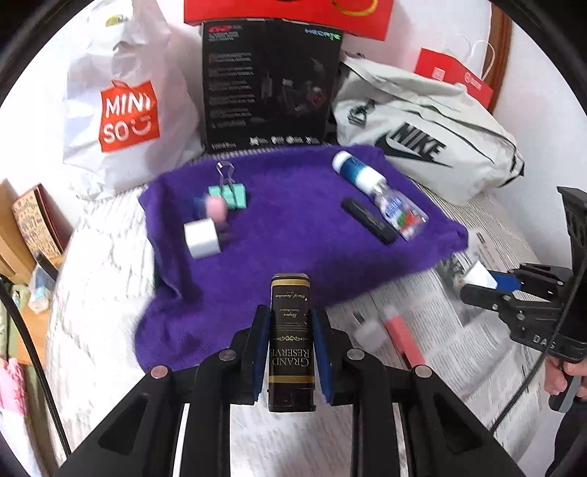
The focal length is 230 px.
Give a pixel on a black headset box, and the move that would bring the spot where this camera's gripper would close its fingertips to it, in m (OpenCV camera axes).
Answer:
[268,88], offset (-0.033, -0.288, 0.144)

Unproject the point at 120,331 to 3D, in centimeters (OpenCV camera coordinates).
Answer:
(-15.4, 7.0, 15.4)

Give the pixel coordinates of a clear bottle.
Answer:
(382, 195)

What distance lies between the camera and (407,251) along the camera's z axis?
196mm

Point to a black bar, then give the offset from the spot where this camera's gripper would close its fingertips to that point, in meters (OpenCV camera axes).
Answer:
(369, 220), offset (0.093, -0.075, 0.119)

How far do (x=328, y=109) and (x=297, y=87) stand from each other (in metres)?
0.071

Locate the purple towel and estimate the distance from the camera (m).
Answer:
[294, 235], 0.239 m

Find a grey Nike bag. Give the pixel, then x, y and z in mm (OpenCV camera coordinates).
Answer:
[422, 132], at (219, -202, 285)

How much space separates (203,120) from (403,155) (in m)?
0.341

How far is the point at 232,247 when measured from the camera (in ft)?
0.728

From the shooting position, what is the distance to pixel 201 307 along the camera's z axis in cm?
15.7

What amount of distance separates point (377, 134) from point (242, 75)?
24.0cm

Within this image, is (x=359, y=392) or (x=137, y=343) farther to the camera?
(x=137, y=343)

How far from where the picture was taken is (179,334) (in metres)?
0.134

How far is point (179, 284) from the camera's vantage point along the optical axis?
0.567 ft

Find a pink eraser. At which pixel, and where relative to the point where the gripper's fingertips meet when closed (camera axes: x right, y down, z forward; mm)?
(217, 209), offset (-75, -81, 91)

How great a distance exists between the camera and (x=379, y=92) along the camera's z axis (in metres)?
0.287

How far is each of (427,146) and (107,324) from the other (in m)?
0.491

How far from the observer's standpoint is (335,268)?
0.217 meters

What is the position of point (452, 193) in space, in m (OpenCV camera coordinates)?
(0.292, -0.109, 0.317)

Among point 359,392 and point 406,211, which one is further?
point 406,211

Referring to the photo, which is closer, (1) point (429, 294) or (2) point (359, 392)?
(2) point (359, 392)

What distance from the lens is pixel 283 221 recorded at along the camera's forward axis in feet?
0.822
